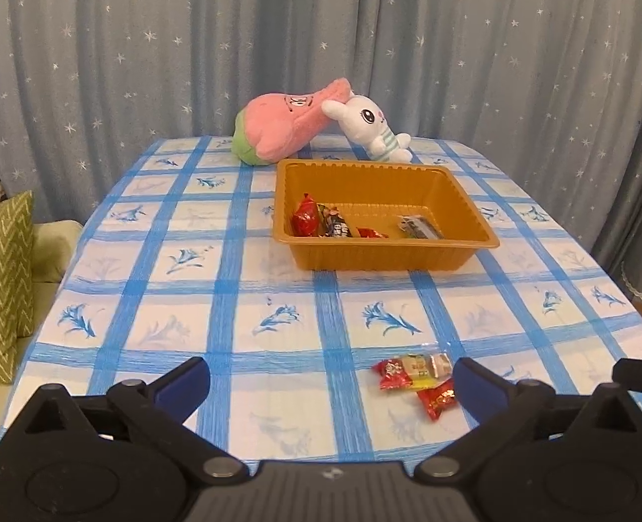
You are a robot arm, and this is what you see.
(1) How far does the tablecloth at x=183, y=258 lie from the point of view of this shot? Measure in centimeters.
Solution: It's 45.8 centimeters away.
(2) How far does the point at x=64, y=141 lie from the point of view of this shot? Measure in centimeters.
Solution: It's 78.7 centimeters away.
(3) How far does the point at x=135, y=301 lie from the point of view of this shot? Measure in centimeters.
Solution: It's 38.9 centimeters away.
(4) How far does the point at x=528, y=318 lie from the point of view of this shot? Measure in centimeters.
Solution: It's 39.9 centimeters away.
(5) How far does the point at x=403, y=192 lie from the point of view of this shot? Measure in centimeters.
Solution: It's 57.6 centimeters away.
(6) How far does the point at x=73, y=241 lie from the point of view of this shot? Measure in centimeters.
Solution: It's 83.2 centimeters away.
